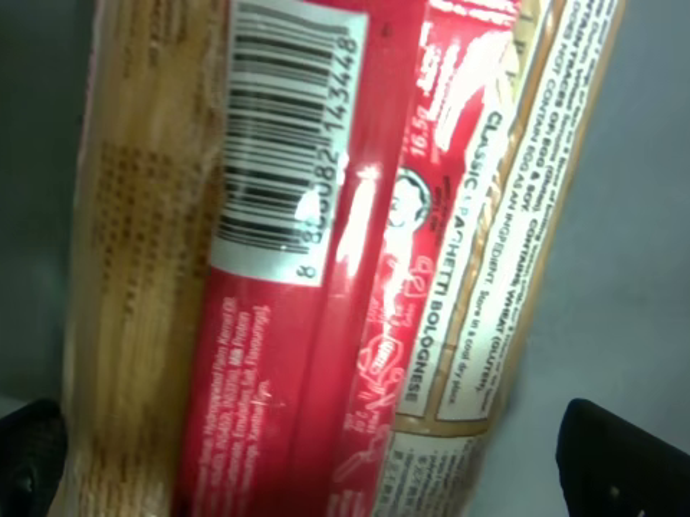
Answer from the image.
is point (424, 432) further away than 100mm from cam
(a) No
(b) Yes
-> a
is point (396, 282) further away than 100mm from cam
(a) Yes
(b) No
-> b
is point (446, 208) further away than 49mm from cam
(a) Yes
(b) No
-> a
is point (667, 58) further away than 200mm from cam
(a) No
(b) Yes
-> a
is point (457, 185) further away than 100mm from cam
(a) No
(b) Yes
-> a
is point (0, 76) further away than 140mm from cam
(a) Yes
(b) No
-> b
